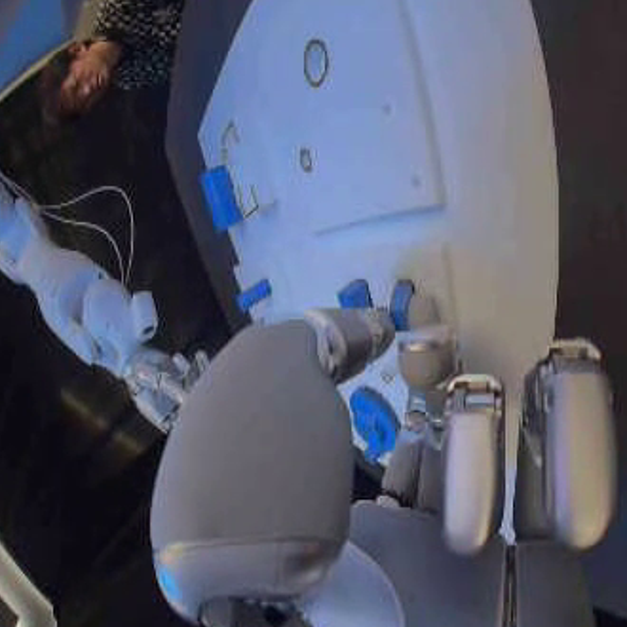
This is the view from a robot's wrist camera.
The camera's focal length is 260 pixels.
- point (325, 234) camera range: 7.5 in
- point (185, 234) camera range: 27.1 in
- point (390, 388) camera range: 8.1 in
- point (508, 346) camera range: 4.1 in
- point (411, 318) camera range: 4.9 in
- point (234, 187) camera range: 11.5 in
